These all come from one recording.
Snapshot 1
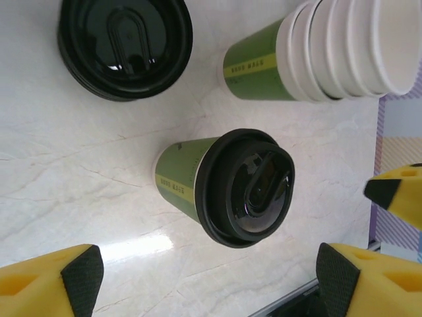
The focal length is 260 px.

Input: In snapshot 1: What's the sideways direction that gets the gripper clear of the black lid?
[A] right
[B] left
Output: [A]
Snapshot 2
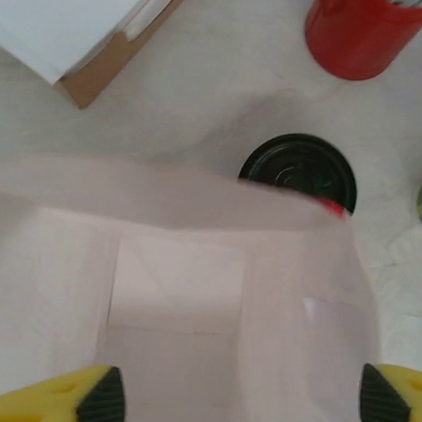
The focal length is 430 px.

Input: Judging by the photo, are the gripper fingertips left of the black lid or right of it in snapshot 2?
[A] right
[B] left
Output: [B]
